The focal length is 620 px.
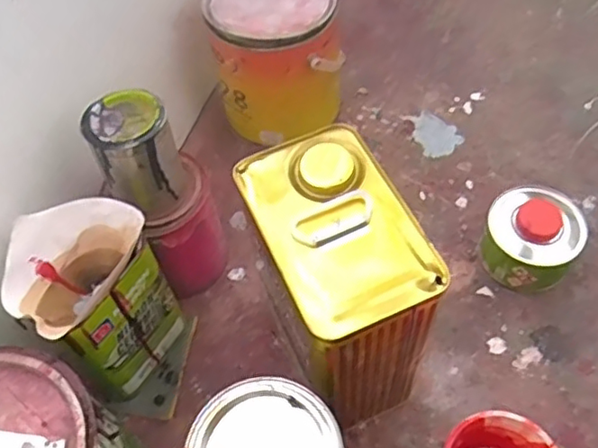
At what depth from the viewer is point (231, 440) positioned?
0.47m

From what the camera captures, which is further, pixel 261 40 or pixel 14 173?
pixel 261 40

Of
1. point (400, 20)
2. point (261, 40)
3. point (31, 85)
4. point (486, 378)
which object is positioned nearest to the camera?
point (31, 85)

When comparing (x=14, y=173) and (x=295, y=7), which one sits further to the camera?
(x=295, y=7)

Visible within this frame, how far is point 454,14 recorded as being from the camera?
95.6 cm

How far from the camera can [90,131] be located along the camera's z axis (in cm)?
54.3

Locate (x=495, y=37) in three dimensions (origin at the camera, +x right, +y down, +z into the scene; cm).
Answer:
(28.6, -27.2, 89.8)

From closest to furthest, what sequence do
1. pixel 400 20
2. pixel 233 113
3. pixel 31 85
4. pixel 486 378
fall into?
pixel 31 85, pixel 486 378, pixel 233 113, pixel 400 20

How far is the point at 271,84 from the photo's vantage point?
0.74 m

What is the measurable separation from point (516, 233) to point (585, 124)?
0.27m

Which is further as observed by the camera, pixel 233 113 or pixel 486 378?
pixel 233 113

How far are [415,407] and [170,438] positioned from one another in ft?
0.82

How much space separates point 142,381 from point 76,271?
0.15 metres

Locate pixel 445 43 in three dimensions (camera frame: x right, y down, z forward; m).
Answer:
(0.213, -0.263, 0.898)

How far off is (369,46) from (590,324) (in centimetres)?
50.0

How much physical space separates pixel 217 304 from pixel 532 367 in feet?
1.13

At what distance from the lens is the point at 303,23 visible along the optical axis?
2.313 feet

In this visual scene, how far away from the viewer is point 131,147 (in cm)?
54.2

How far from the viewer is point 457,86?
860 millimetres

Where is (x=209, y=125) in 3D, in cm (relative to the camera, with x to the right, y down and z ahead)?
(-12.2, -13.4, 84.5)

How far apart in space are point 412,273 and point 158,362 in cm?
33.9

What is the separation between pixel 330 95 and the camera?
31.73 inches

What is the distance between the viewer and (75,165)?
60.9 cm
